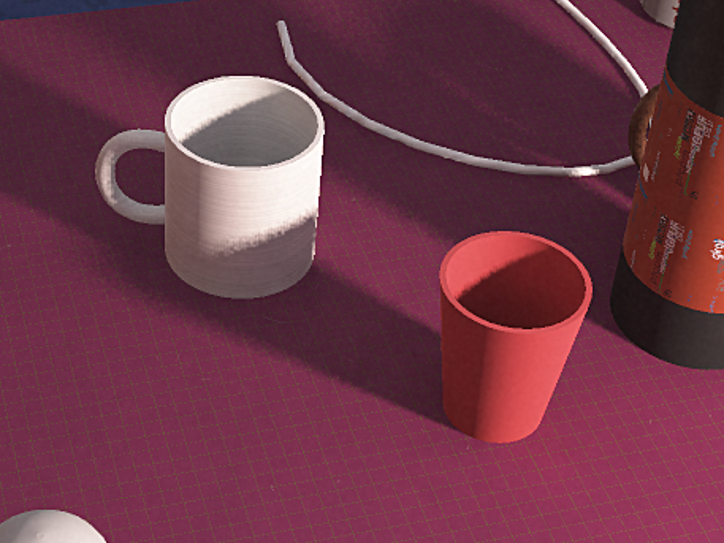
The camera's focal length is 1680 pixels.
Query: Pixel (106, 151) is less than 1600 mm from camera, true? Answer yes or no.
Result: yes
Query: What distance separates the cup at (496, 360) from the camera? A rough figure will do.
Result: about 778 mm
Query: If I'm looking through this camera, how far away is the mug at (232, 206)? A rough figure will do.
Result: about 847 mm
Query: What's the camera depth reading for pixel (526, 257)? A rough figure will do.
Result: about 818 mm
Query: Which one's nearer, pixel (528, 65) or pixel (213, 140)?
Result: pixel (213, 140)
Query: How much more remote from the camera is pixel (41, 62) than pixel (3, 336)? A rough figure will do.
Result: about 182 mm
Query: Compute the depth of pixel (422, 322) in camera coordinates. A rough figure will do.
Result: about 886 mm
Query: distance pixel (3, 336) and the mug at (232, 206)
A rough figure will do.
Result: about 135 mm
